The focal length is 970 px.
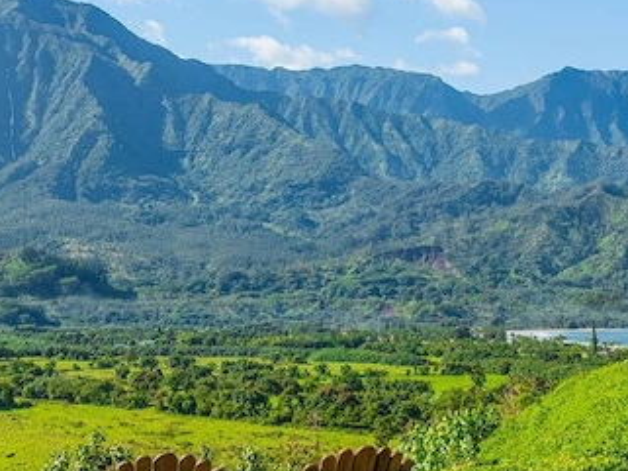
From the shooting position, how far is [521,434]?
78.3 ft

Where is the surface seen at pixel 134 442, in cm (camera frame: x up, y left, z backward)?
(-1630, 1424, -7643)

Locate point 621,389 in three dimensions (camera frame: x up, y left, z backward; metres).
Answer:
(-3.08, -6.12, -20.65)

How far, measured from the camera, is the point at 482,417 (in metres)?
30.1

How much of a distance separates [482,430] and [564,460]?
12.3 m

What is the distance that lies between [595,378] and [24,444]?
6523 cm

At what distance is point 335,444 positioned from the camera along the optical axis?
250 feet

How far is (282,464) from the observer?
63577 millimetres

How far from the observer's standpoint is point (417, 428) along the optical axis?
35820 mm

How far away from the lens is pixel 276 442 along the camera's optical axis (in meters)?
79.2

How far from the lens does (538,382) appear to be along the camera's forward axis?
62.4m

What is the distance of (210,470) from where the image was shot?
7.51 metres

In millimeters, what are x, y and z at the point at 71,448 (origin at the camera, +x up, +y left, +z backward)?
(-16438, 18744, -74349)

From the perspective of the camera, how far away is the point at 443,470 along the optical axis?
72.2ft
